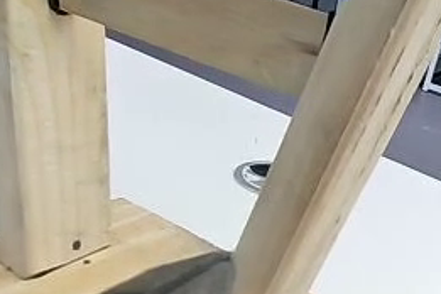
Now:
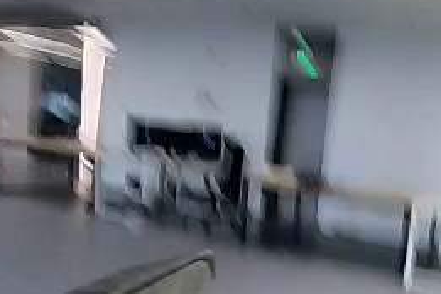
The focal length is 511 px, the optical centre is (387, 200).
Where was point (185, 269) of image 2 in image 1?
on the gripper
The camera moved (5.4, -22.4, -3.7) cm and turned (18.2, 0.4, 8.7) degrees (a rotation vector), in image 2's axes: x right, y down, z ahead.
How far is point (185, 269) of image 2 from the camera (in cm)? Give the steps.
Match in image 1: it moves with the camera, so can't triangulate
Estimated depth ≈ 8.7 cm
